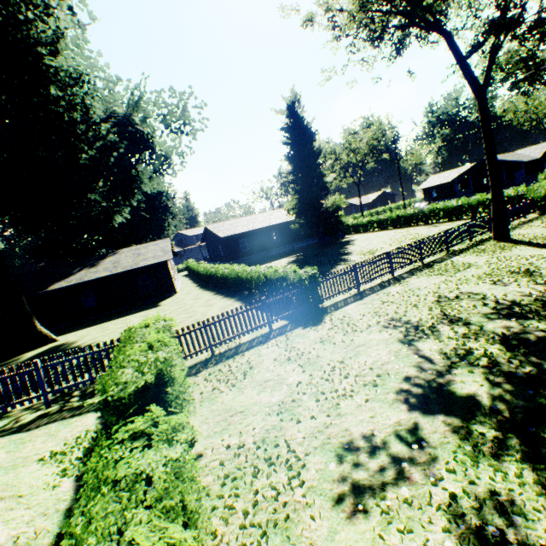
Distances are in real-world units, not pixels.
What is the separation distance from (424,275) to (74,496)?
47.3ft

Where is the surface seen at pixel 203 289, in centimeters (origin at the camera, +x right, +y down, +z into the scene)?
(-667, 159, 2617)

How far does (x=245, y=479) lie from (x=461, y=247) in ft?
58.9

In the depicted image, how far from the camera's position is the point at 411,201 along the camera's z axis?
7675cm

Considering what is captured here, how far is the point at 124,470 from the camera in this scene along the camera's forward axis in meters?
3.13

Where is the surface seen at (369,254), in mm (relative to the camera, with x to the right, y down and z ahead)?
(7925, -1501, 22344)

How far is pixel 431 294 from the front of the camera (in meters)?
10.7

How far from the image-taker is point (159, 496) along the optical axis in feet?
8.83

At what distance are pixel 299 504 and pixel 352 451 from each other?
1234 mm

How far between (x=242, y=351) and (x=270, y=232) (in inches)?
1202

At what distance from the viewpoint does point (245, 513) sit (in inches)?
161

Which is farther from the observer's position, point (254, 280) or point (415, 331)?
point (254, 280)

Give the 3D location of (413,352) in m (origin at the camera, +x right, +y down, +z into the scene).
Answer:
(3.67, 2.09, 7.14)

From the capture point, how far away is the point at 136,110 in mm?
21156

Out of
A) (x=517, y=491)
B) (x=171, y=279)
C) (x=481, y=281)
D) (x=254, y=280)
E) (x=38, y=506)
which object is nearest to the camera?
(x=517, y=491)

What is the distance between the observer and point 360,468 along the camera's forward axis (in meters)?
4.35

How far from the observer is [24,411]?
8.42 m

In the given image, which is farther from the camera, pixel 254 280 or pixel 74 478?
pixel 254 280

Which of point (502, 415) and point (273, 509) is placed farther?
point (502, 415)

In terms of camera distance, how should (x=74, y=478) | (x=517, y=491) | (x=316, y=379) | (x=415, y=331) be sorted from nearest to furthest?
(x=517, y=491) < (x=74, y=478) < (x=316, y=379) < (x=415, y=331)

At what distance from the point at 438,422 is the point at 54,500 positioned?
6769 millimetres

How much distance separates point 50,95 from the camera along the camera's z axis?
1312 cm

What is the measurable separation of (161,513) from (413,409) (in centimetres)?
463
